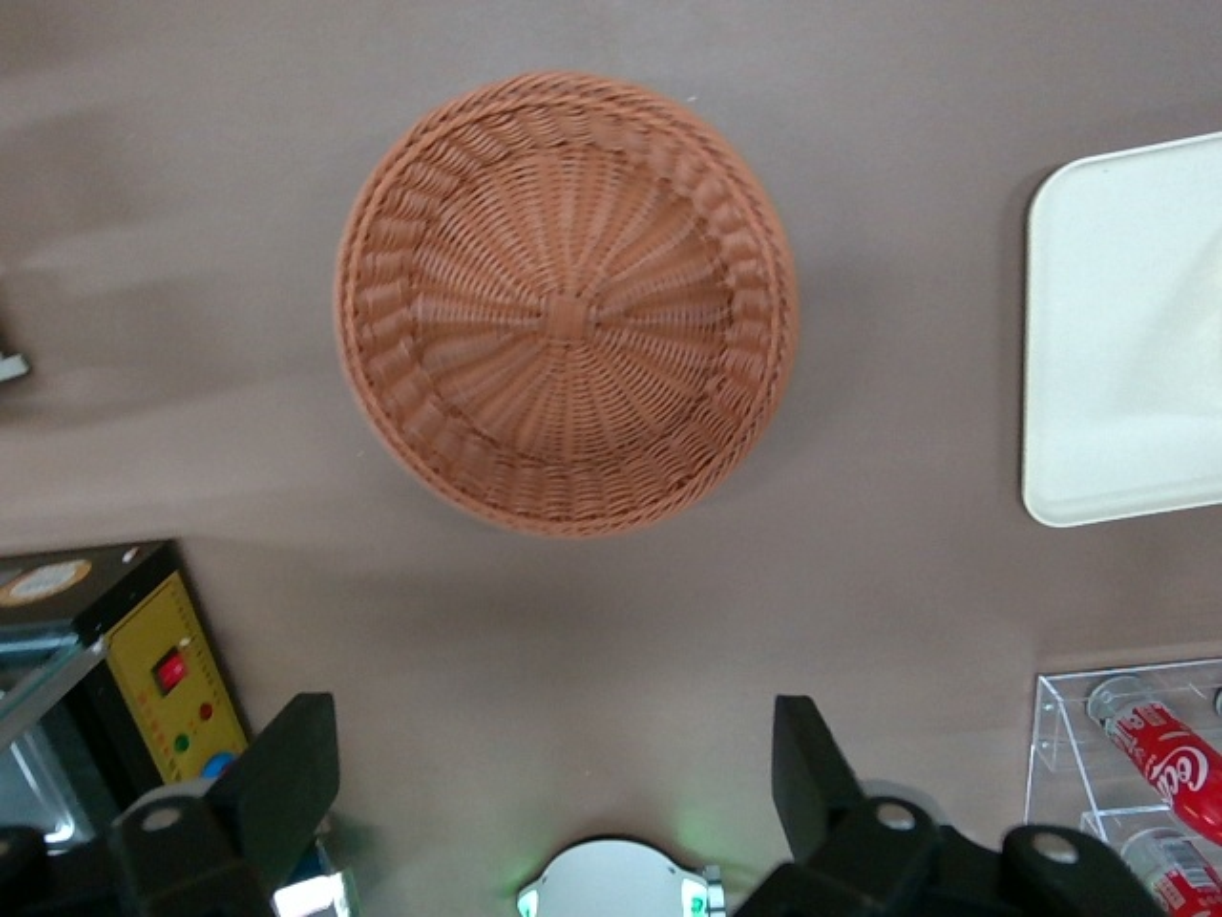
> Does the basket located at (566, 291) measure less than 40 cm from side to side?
Yep
